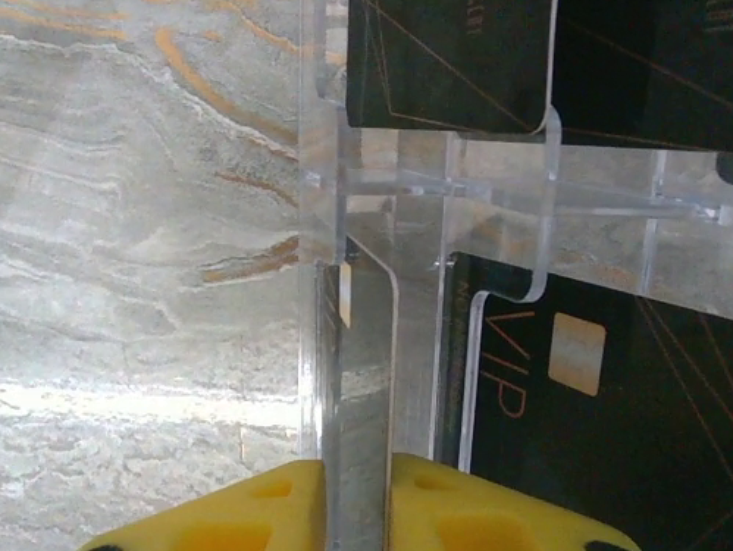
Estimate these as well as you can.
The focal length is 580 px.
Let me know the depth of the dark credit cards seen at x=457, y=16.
Somewhere near 83 millimeters.

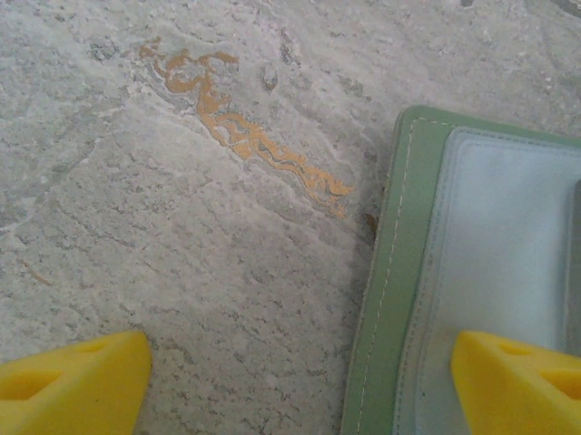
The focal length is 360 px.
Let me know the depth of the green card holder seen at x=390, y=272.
Somewhere near 92 millimeters.

